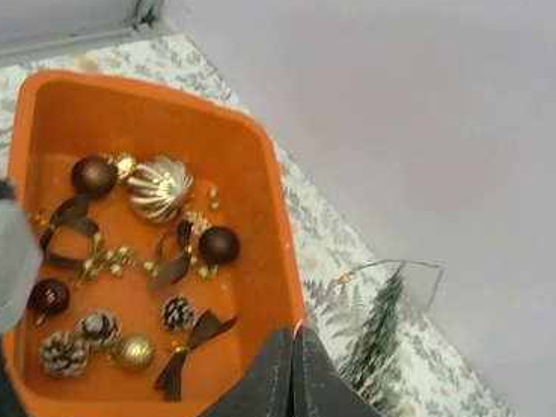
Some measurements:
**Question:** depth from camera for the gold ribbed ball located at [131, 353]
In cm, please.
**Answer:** 56.9

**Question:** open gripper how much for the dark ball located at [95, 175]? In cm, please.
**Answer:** 4.8

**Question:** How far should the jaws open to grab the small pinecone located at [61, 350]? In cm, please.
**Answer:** 4.1

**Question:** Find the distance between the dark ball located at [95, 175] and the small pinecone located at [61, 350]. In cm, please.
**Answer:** 20.9

